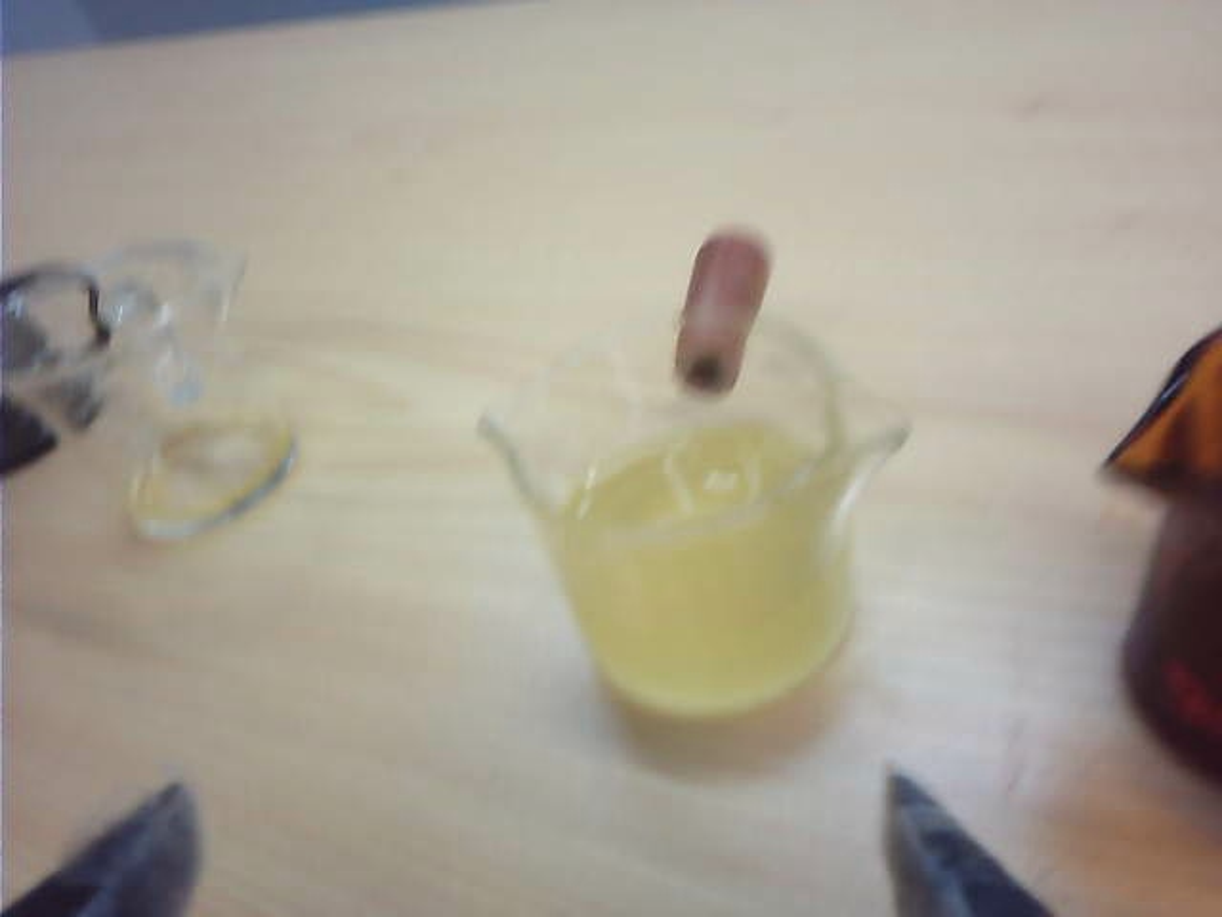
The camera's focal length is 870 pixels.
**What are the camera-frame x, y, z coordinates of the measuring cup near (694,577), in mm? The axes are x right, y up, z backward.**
13, -22, -154

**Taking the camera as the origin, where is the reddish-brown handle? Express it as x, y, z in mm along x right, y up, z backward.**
25, 44, -201

